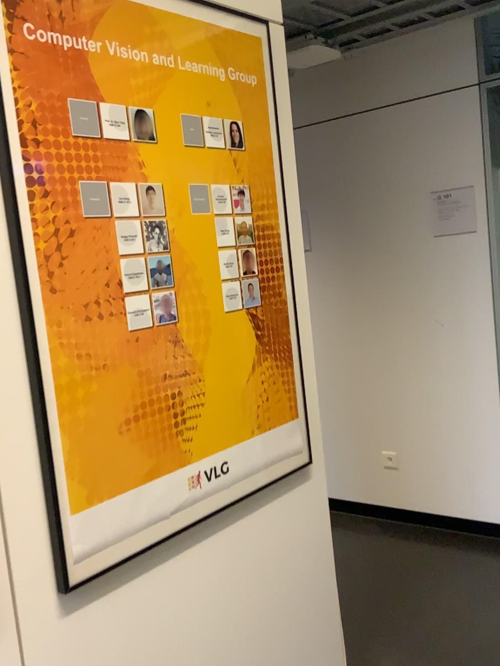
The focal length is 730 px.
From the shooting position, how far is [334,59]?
3520 millimetres

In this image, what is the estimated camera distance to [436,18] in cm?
293

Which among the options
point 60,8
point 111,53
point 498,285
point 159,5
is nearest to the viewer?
point 60,8

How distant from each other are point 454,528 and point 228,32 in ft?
8.98

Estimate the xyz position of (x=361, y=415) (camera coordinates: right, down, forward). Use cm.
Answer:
(60, 44, 392)

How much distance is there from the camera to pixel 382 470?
3.91 m

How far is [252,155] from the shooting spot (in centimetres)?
201

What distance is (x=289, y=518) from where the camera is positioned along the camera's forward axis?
215 cm

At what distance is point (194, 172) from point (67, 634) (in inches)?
43.0

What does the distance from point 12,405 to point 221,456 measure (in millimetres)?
629

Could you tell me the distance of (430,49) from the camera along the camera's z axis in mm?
3419

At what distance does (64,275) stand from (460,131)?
246 cm

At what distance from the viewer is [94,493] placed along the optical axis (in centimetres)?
155

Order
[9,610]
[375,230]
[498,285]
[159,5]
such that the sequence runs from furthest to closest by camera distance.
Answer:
[375,230], [498,285], [159,5], [9,610]

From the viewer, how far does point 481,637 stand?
2.69 meters

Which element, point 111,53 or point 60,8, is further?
point 111,53

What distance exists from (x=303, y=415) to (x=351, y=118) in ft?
6.69

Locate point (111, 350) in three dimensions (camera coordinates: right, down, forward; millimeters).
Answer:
(-302, 39, 1589)

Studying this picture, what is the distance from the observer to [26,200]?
142 cm

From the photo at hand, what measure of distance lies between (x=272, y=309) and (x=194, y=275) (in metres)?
0.33

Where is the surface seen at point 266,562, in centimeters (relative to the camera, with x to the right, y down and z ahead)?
(4, 65, 205)

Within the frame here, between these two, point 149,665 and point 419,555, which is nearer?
point 149,665

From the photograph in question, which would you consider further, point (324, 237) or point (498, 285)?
point (324, 237)
